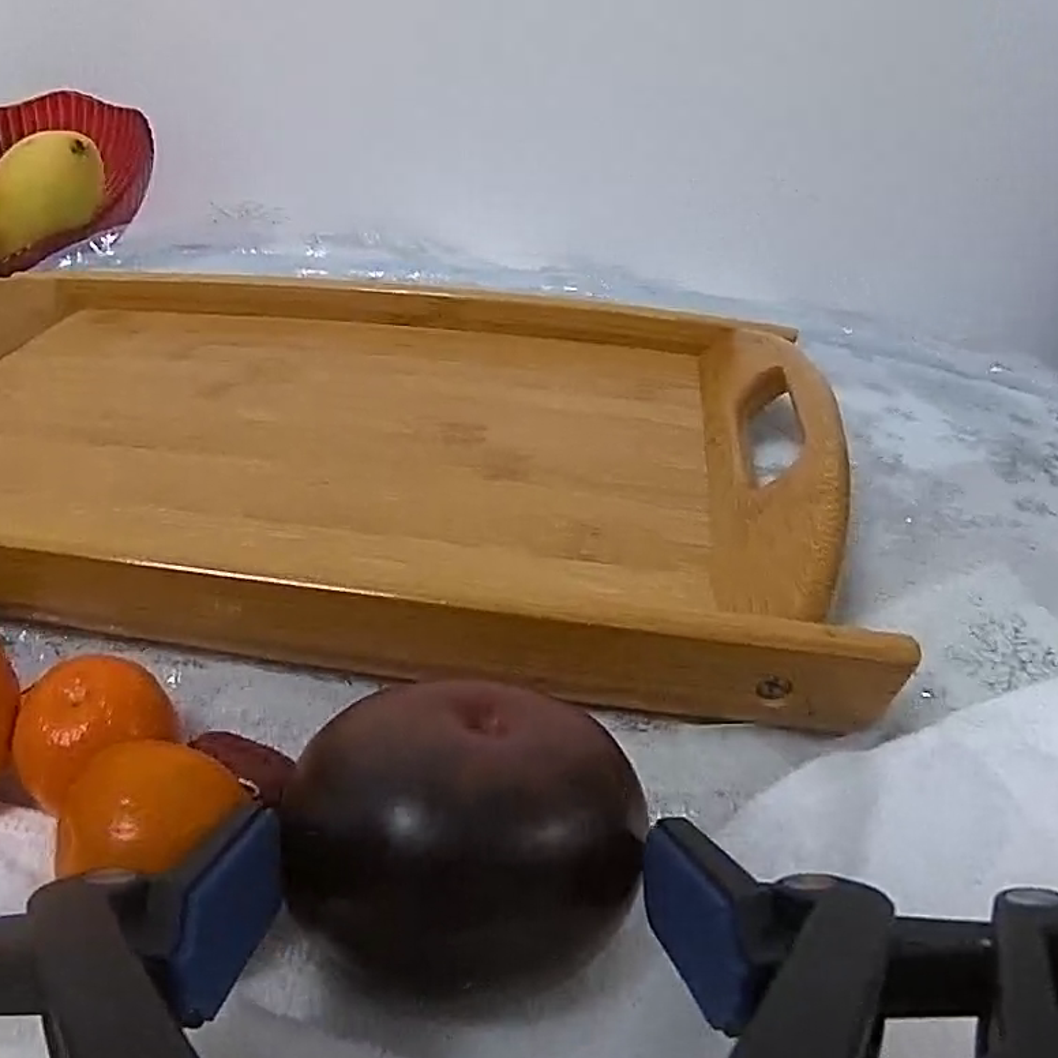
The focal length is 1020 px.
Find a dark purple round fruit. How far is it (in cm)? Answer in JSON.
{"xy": [462, 825], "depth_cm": 12.7}
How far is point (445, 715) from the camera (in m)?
0.139
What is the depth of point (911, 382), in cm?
47.9
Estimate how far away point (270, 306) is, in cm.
45.3
